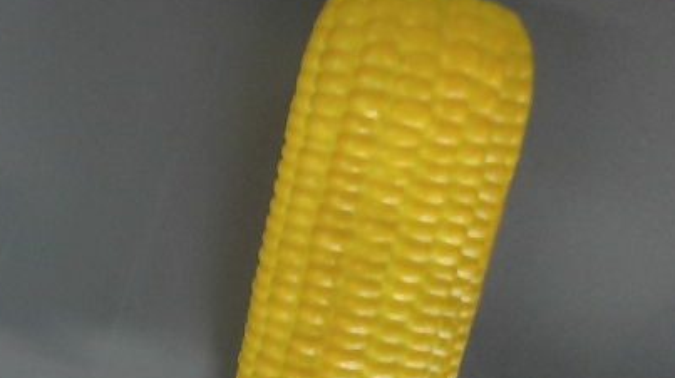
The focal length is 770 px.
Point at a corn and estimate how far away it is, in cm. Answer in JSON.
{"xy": [414, 82], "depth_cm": 14.8}
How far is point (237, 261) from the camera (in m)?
0.20
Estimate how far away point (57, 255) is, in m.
0.20
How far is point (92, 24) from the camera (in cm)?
19.6
